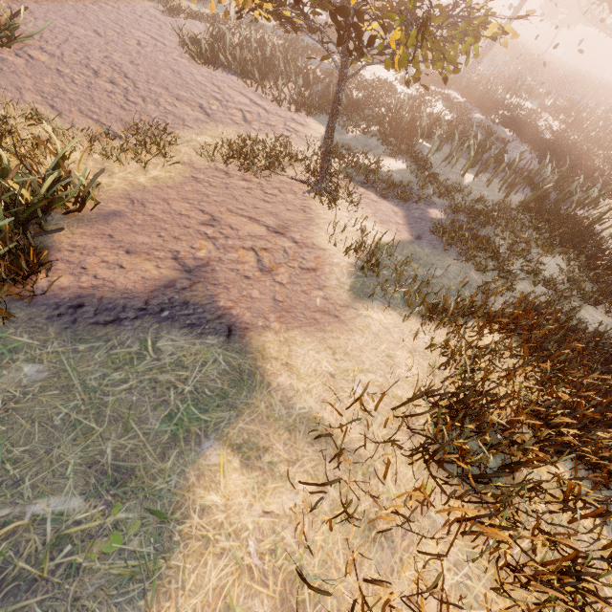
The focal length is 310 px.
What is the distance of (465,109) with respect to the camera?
56.9ft

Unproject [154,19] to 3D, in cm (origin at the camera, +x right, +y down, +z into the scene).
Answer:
(-645, -1218, 1302)

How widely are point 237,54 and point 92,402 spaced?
13225mm

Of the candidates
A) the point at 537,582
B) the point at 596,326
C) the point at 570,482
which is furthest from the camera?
the point at 596,326

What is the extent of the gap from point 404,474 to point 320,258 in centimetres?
369

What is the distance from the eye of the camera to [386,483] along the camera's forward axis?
2.90m

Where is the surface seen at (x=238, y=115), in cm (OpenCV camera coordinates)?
(-214, -605, 971)

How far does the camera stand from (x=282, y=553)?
235 cm

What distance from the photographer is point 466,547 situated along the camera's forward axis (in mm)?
2666

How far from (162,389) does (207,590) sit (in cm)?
170

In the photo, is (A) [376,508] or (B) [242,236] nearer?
(A) [376,508]

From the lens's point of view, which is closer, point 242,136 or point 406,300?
point 406,300

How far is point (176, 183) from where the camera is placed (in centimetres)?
666

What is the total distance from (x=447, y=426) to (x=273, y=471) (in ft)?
6.02

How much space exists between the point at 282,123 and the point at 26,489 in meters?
10.9

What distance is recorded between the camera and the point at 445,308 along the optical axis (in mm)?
5023

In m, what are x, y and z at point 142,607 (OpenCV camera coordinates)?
(-1.07, 1.97, 2.00)

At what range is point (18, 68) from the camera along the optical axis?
7.47m

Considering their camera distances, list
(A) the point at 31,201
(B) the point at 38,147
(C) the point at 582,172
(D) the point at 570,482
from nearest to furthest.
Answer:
(D) the point at 570,482 < (A) the point at 31,201 < (B) the point at 38,147 < (C) the point at 582,172

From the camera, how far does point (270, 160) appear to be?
7.86 metres

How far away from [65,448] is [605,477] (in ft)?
18.5

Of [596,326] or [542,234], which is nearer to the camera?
[596,326]

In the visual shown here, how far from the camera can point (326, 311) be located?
4.55 meters
